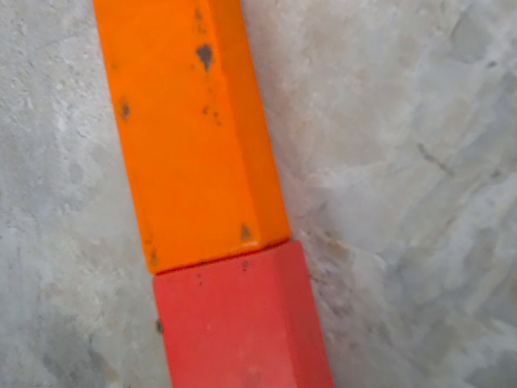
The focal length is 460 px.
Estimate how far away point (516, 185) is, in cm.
8.0
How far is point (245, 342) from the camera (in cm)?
8.7
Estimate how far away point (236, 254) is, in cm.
8.9
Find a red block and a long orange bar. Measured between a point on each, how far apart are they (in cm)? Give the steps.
Red block: at (237, 310), depth ≈ 8.8 cm
Long orange bar: at (191, 124), depth ≈ 9.1 cm
Difference across the image ≈ 3.5 cm
Depth difference = 9.1 - 8.8 = 0.3 cm
Total distance = √(difference across the image² + depth difference²) = √(3.5² + 0.3²) = 3.5 cm
